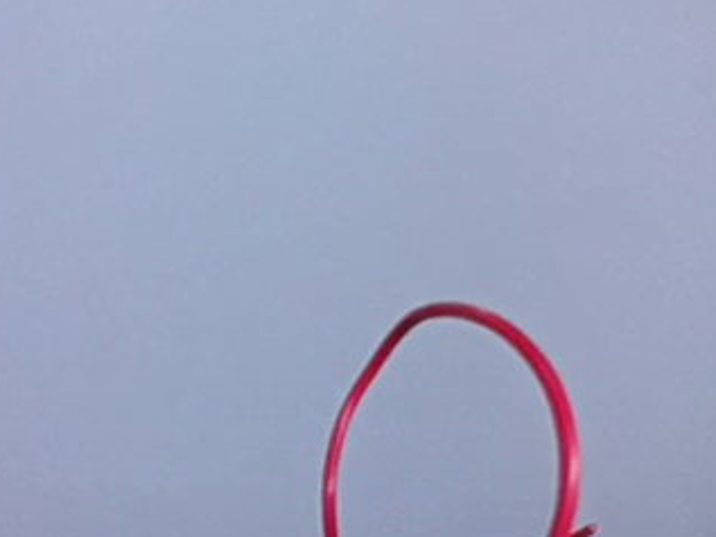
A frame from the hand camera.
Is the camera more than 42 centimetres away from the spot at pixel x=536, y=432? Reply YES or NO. YES
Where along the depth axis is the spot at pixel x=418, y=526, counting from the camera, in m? 0.739
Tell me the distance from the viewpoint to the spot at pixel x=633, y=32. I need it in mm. 756
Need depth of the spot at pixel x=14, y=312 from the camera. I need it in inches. 23.0
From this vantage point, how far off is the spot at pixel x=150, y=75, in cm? 59.8
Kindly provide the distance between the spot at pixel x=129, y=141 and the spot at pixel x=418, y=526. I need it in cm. 45.3
